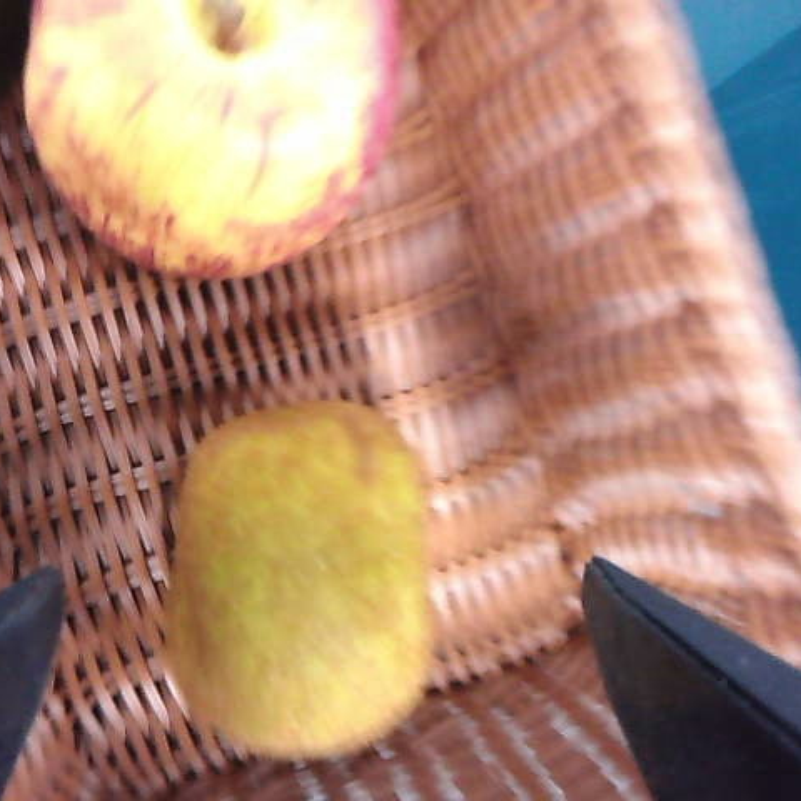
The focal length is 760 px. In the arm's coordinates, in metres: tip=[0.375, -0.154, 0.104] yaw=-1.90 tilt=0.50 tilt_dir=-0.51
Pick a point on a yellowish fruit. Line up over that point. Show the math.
Yellowish fruit: at (299, 576)
Where the gripper would land: (324, 575)
Offset right in the image ≈ -0.005 m
Offset up in the image ≈ 0.000 m
Image right, in the arm's axes = (cos(yaw), sin(yaw)) = (cos(-1.90), sin(-1.90)) = (-0.323, -0.946)
Image up, in the arm's axes = (-sin(yaw), cos(yaw)) = (0.946, -0.323)
Move = offset right × image right + offset up × image up = -0.005 × (-0.323, -0.946) + 0.000 × (0.946, -0.323) = (0.002, 0.005) m
Goal = tip + move = (0.375, -0.154) + (0.002, 0.005) = (0.377, -0.149) m
Distance to move = √(0.002² + 0.005²) = 0.005 m
Lined up to begin with (within 0.02 m)? 0.005 < 0.02, so yes
